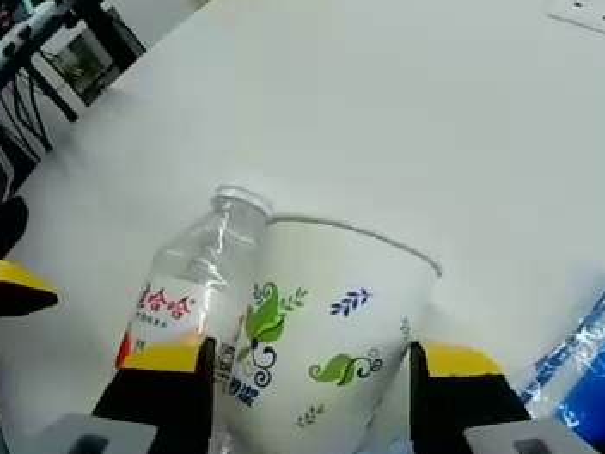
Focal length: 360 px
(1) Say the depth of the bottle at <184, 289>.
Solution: 0.137 m.
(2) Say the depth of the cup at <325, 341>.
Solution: 0.107 m.
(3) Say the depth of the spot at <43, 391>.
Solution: 0.198 m.
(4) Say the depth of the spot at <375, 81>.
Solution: 0.243 m.
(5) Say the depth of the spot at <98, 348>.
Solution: 0.204 m.
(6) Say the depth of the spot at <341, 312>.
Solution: 0.108 m.
